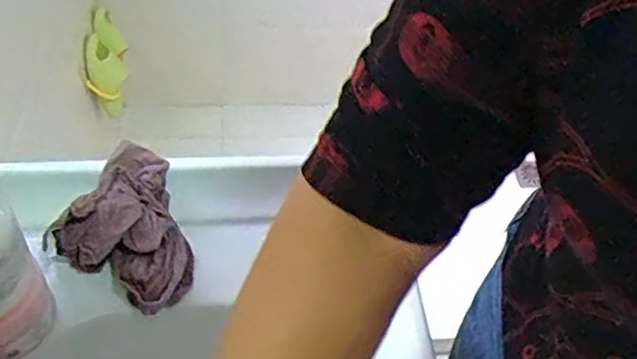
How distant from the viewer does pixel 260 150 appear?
1854mm

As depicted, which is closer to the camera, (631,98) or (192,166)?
(631,98)

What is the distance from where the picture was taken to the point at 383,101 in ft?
0.886

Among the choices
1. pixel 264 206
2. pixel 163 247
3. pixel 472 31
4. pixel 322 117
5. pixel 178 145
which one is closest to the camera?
pixel 472 31

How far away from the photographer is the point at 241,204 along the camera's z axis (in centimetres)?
62.3

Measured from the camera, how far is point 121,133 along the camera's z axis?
2102 millimetres

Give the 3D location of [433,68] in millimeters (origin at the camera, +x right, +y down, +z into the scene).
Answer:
(47, -46, 258)

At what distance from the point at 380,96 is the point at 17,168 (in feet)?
1.455

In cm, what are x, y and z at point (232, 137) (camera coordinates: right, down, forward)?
(-24.5, -11.9, 178.1)

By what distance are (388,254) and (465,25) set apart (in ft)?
0.368

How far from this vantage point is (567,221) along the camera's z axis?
0.747 feet

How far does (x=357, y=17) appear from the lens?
6.645 ft

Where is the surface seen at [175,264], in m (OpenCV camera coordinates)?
(-0.128, 0.077, 0.561)

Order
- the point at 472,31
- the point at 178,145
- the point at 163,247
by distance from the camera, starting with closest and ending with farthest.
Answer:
the point at 472,31, the point at 163,247, the point at 178,145

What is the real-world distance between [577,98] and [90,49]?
1.337 m

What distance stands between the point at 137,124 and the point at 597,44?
1773mm

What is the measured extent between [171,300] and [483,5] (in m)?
0.401

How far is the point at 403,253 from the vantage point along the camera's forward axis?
0.303 m

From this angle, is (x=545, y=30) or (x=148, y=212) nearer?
(x=545, y=30)

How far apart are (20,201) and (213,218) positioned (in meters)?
0.176

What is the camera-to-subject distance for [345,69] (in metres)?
2.236

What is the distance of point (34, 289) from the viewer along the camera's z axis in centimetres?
49.8

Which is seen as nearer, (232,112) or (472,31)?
(472,31)
